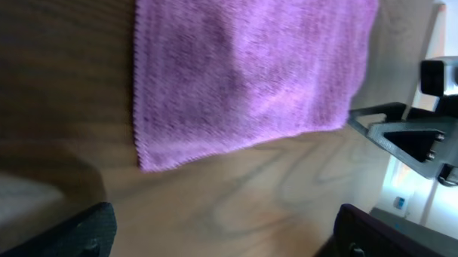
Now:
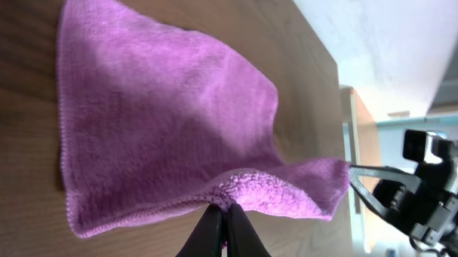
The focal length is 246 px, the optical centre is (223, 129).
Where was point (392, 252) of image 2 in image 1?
[402, 199]
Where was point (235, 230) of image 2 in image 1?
on the gripper
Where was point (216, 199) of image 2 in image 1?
on the gripper
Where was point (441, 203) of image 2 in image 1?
out of view
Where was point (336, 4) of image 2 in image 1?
out of view
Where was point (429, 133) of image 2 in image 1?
moved
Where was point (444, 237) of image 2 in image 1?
out of view
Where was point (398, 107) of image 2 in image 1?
out of view
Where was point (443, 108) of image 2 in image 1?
out of view
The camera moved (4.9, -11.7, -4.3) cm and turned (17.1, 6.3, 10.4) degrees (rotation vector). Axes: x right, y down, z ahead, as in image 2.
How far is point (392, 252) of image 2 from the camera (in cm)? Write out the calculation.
Same point in image 1: (402, 199)
Lens distortion: small
With the camera's turn undone = (402, 199) rotated by (-17.1, -6.3, -10.4) degrees = (397, 244)
Shift in y = 244 - 252 = -8 px, too small to triangulate
Depth ≈ 282.0 cm
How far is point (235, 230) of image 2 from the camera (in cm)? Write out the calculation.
Same point in image 1: it moves with the camera, so can't triangulate
Depth ≈ 7.0 cm
